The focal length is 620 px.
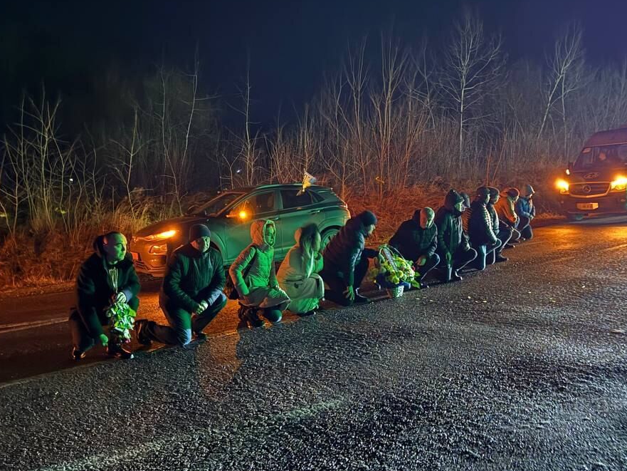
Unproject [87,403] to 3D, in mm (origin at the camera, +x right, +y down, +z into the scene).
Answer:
(-1772, 1309, 4910)

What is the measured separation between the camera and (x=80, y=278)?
19.9 feet

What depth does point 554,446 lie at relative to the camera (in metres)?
3.97

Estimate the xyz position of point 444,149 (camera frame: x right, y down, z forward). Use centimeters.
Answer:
(503, -331, 2346)

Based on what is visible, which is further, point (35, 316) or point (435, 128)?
point (435, 128)

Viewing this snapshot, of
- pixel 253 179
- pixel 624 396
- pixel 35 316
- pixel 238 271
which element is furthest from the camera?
pixel 253 179

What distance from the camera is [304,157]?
17.9 metres

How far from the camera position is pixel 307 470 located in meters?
3.74

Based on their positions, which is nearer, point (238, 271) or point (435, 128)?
point (238, 271)

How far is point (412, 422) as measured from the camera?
4406 mm

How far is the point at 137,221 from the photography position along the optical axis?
13764 mm

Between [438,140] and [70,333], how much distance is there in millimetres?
18396

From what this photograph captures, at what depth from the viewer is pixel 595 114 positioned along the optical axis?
111ft

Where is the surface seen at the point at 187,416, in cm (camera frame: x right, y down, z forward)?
(-92, 132, 459)

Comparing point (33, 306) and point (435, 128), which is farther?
point (435, 128)

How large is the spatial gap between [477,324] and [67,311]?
5.35m

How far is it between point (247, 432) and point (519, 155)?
2497cm

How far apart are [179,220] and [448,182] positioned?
14721mm

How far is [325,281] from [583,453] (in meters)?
4.76

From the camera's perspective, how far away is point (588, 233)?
1449cm

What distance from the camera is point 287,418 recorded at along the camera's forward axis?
4516mm

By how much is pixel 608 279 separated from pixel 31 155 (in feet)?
39.4

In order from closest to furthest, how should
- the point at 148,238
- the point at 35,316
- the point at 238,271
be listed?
the point at 238,271, the point at 35,316, the point at 148,238
